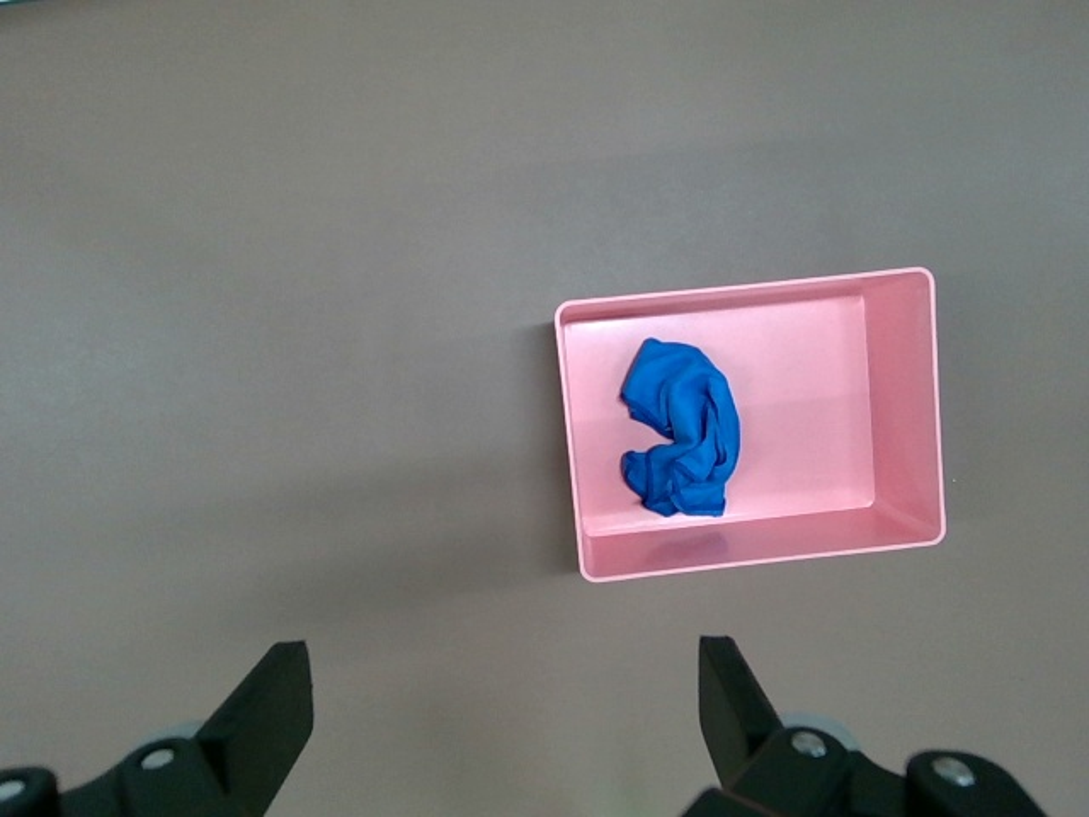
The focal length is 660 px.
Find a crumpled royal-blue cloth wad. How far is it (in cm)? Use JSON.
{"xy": [681, 426], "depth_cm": 60.8}
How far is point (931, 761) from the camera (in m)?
0.10
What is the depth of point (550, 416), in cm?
64.9
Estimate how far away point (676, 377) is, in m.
0.61
